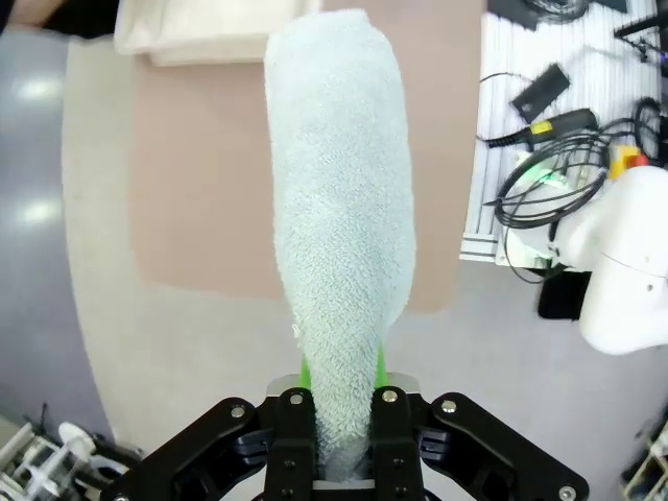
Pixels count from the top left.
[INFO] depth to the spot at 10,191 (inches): 63.7
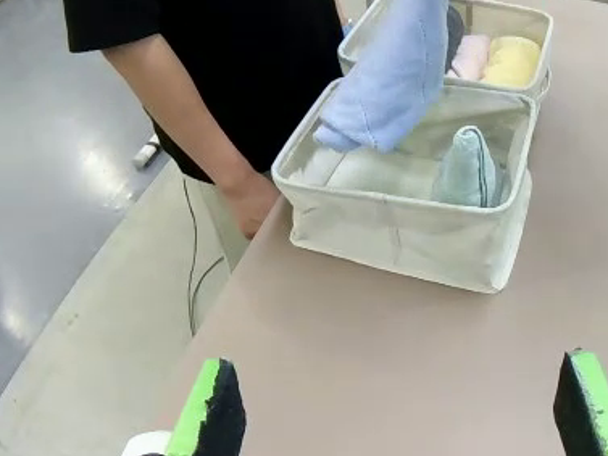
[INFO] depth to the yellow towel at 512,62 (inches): 31.1
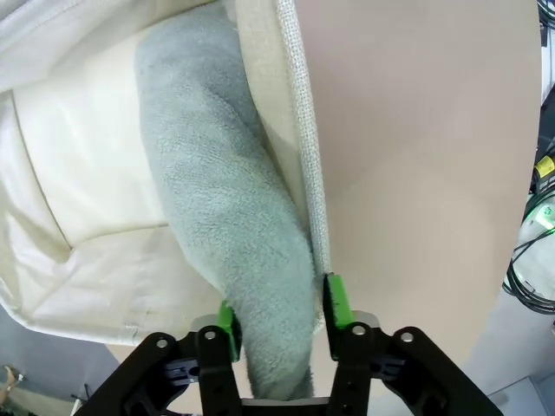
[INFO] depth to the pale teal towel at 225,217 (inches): 5.3
